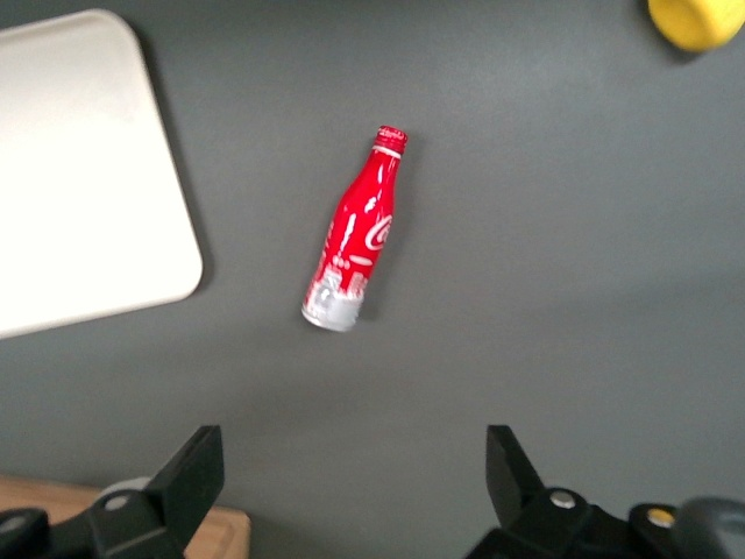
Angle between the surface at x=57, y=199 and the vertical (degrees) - 90 deg
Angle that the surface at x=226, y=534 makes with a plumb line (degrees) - 1 deg
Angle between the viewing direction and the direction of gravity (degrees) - 12 deg
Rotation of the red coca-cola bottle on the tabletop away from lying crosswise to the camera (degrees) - 70 deg
